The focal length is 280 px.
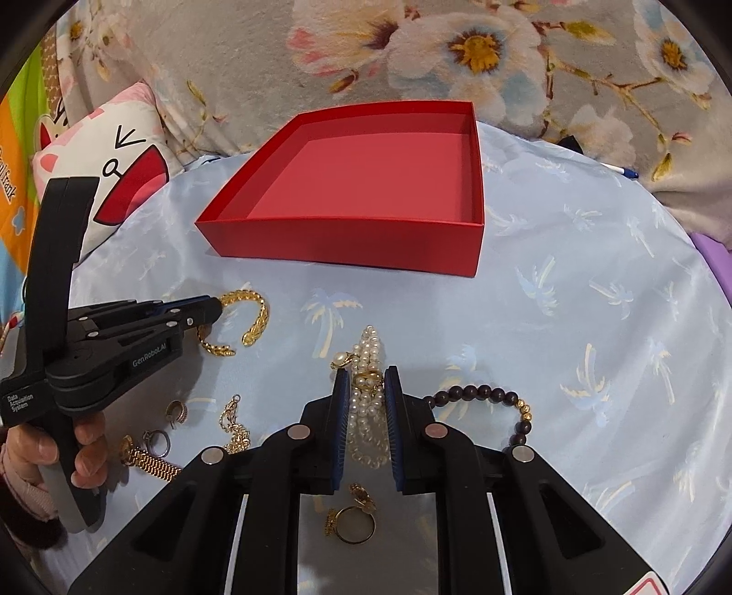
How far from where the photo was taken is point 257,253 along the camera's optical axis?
0.766 feet

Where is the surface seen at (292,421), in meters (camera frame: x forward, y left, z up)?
(0.145, 0.042, -0.063)

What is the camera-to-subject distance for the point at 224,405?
153 mm

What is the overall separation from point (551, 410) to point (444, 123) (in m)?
0.338

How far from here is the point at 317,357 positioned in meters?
0.170

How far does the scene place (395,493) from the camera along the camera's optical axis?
115mm

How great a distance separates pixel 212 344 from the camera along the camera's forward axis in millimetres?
184

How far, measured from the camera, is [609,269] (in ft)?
0.597

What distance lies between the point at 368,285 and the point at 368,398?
0.310 feet

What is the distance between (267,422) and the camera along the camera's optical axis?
145 mm

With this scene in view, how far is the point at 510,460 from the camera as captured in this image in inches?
2.34

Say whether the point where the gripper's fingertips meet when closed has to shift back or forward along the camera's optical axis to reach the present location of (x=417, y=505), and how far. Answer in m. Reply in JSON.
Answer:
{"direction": "back", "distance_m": 0.019}

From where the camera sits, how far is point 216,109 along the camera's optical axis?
377 mm

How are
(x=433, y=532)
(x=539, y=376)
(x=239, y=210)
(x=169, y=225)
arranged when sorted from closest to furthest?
(x=433, y=532)
(x=539, y=376)
(x=239, y=210)
(x=169, y=225)

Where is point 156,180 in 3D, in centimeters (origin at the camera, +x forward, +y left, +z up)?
(40.0, 41.7, 25.0)

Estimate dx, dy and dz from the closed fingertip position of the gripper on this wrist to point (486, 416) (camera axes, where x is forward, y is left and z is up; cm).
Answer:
(0.5, -6.2, -2.2)

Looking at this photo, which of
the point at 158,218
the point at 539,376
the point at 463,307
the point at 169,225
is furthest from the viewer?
the point at 158,218

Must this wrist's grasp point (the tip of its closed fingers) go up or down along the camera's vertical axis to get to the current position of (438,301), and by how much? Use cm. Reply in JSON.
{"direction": "up", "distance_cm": 4.0}

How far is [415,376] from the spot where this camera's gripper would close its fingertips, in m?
0.037

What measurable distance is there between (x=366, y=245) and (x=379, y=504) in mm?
158

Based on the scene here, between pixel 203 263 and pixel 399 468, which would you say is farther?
pixel 203 263

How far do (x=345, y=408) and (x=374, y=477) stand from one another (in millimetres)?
58

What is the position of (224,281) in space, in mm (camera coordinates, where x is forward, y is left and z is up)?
(227, 127, 23)

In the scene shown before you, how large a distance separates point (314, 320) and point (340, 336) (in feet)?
0.077

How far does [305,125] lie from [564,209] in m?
0.352

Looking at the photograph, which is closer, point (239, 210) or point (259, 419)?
point (259, 419)

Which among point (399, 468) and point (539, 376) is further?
point (539, 376)
